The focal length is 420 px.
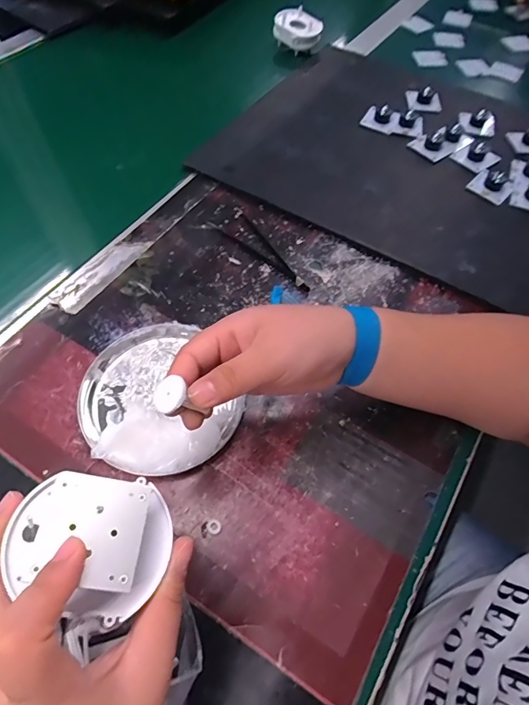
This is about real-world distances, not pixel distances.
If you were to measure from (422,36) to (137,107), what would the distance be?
52.1cm

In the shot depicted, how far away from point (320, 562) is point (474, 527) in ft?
0.96

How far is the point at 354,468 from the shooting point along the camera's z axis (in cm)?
32.2

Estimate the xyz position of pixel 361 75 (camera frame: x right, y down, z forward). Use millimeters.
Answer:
(148, -419, 639)

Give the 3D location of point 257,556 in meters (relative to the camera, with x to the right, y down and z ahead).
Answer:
(-0.005, 0.141, 0.289)

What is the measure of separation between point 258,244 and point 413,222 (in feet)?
0.55

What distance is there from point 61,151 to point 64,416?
719mm

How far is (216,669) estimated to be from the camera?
25.6 cm

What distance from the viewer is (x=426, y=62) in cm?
64.8

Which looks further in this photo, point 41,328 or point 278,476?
point 41,328

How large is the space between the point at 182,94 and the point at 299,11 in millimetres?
239

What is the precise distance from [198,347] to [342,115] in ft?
1.47

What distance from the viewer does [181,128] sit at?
0.81m

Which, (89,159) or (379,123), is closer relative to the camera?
(379,123)

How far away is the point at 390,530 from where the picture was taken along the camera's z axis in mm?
299

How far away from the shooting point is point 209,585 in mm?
278

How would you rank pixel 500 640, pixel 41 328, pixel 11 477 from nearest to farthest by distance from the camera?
pixel 500 640
pixel 11 477
pixel 41 328

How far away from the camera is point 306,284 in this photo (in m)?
0.41

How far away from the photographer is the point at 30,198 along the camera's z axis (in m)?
0.83

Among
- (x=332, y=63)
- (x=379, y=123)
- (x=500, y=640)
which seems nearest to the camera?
(x=500, y=640)

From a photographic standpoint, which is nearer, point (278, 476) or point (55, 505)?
point (55, 505)

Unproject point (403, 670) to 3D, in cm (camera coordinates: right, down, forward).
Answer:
(11.4, 26.1, 34.4)

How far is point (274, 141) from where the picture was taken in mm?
510
